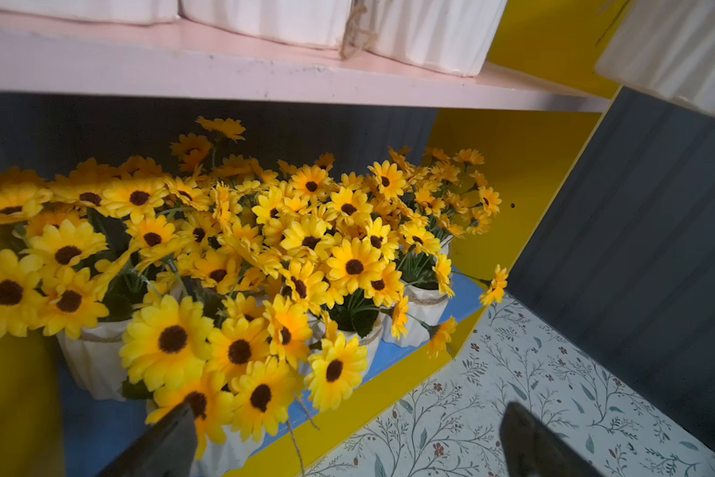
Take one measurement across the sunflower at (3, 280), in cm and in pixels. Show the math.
Physical size ~ 3.5 cm
Opposite edges: (0, 250), (8, 332)
Size in the image = sqrt((8 - 0)**2 + (332 - 250)**2) = 82 px
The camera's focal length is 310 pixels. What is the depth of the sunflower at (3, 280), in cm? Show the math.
Depth = focal length * physical size / size in the image = 310 * 3.5 / 82 = 13.2 cm
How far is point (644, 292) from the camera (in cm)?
59.3
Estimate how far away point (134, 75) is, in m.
0.082
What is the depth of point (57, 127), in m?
0.342
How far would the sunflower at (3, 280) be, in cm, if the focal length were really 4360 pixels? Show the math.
Depth = focal length * physical size / size in the image = 4360 * 3.5 / 82 = 186.1 cm
